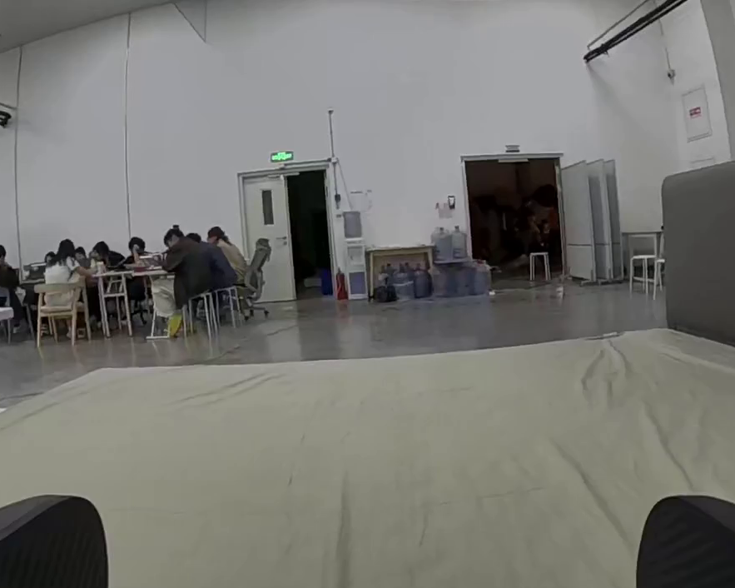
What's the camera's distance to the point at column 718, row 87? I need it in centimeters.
That's 577.1 cm.

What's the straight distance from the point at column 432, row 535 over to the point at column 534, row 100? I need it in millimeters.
7813 mm or so.

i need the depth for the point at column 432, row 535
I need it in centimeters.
Roughly 53.4 cm from the viewpoint.

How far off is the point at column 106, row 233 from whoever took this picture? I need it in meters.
7.068 m from the camera.

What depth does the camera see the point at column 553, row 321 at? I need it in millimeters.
4415 mm, roughly.

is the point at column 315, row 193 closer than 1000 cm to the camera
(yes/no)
Yes.

